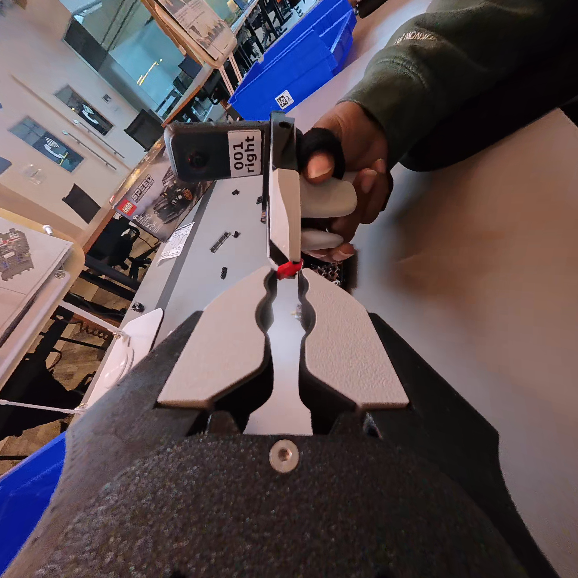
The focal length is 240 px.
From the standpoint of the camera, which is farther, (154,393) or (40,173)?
(40,173)

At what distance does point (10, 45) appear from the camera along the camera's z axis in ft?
12.097

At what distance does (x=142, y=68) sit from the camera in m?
4.788

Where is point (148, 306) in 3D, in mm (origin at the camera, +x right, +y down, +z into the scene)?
(-303, 39, 523)

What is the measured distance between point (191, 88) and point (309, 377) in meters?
3.963

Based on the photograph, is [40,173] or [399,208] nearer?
[399,208]

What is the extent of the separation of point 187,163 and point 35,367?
168.3 cm

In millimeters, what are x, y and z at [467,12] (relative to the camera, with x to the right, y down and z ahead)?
(139, -216, 189)

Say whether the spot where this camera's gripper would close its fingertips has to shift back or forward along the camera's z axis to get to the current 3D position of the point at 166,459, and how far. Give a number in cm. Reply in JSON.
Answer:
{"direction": "back", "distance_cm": 9.6}

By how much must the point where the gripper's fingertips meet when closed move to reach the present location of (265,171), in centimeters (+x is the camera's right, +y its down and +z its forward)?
(-1.8, -8.4, 5.1)

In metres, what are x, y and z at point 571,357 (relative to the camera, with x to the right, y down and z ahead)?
(0.154, 0.037, 0.132)

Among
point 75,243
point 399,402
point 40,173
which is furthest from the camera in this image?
point 40,173

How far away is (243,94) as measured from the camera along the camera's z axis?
610 mm

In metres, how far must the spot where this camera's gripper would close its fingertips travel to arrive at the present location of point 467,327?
0.131

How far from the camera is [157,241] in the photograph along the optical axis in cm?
310.6

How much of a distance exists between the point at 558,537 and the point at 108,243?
2431mm

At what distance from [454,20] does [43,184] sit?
217.46 inches

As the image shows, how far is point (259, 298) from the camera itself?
10.0 cm

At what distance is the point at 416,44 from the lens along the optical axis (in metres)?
0.199

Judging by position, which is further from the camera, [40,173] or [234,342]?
[40,173]

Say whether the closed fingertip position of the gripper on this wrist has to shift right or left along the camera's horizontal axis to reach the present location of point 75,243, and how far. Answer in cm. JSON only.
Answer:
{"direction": "left", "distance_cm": 35.2}

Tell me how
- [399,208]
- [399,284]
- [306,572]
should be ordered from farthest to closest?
[399,208] → [399,284] → [306,572]

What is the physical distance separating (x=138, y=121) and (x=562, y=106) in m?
4.497

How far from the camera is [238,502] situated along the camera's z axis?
43mm

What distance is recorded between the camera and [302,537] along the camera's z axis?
0.039 m

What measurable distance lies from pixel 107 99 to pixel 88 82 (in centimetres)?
32.3

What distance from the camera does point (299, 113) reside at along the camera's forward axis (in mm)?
549
